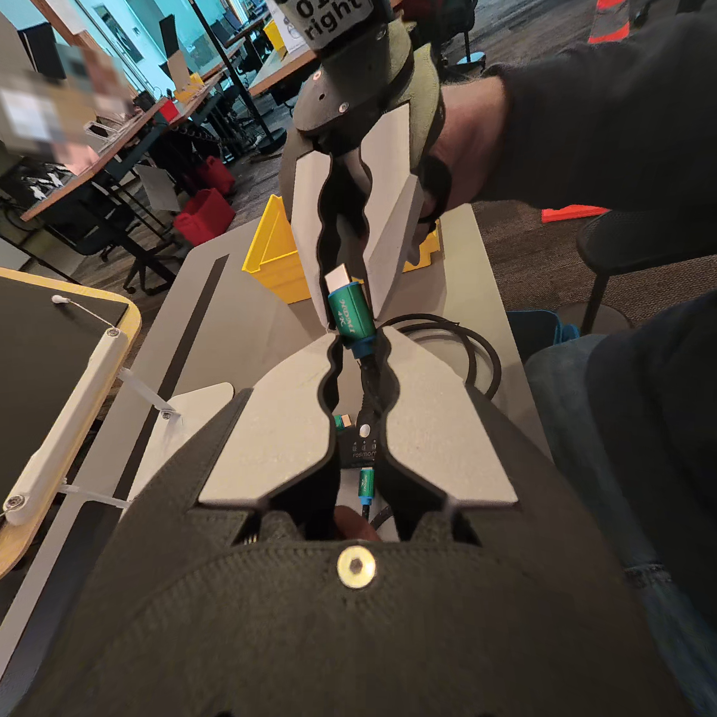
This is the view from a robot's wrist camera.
Q: What's the distance from my viewpoint to the surface at column 182, row 142? Report lengths in feet. Just the number.
A: 9.5
Q: How much more remote from the camera is the surface at column 172, row 73 than the surface at column 354, row 82? Report lengths in feet. Just the number.
A: 8.4
Q: Based on this photo, what's the distance between the surface at column 182, row 142 and the surface at column 480, row 243? Report lengths in feet. Just the number.
A: 11.9
Q: Say how much deeper the surface at column 5, row 185 sits than the surface at column 480, row 243. Report lengths in feet. Just the number.
A: 5.5
Q: Depth estimate for the surface at column 223, row 201, please. Report lengths in feet. Just the number.
A: 8.9
Q: Distance between the surface at column 172, row 73 and the surface at column 5, row 185 please
Report lengths in feet. Just the number.
A: 5.6
Q: Straight-line distance, the surface at column 354, row 82 to the surface at column 28, row 694? Report lengths in feet. Just the number.
A: 0.7
